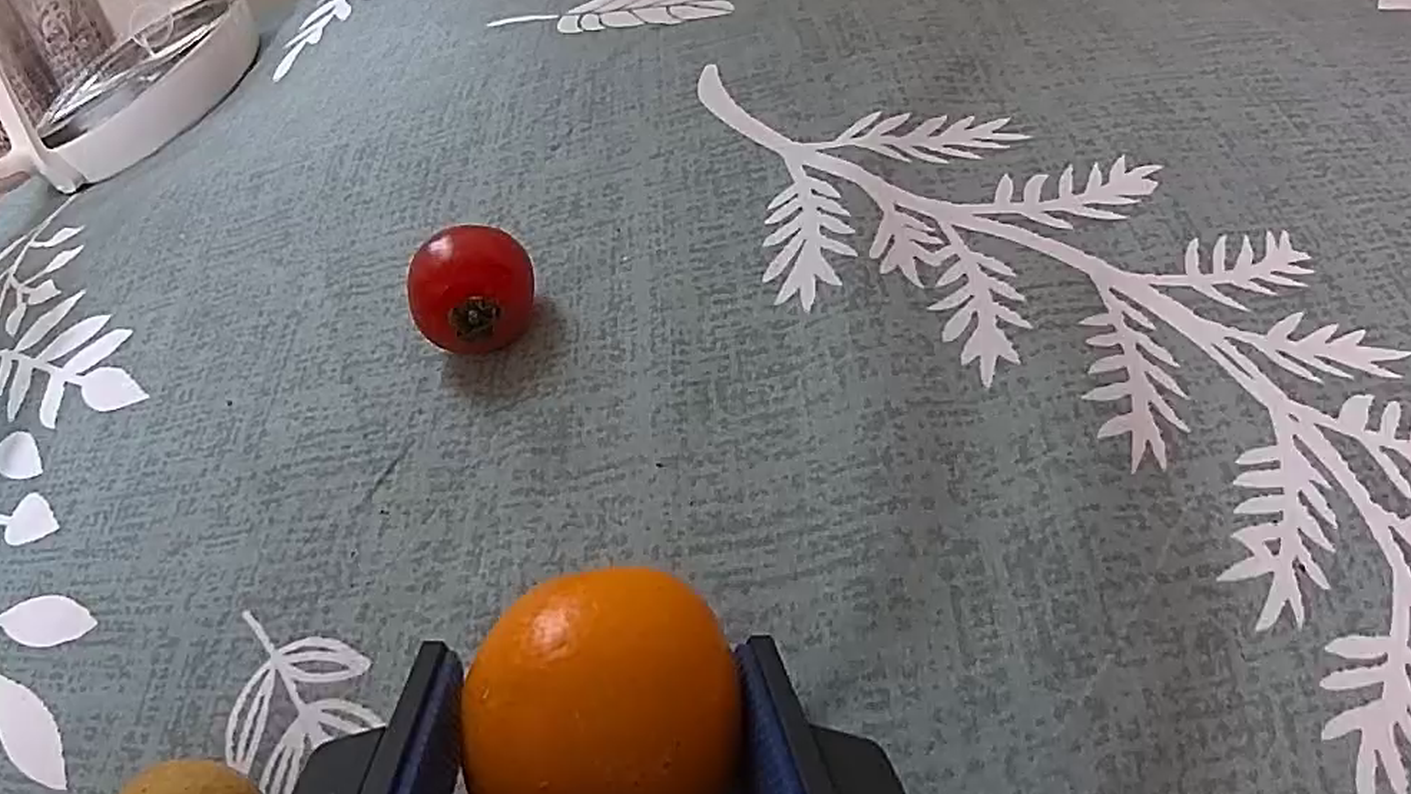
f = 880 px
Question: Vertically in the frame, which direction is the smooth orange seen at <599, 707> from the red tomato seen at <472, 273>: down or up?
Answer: down

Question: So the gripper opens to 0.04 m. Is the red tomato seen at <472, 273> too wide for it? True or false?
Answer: false

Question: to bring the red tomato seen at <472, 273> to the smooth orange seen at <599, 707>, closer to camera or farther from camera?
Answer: closer

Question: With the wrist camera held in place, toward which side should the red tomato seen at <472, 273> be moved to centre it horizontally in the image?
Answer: right

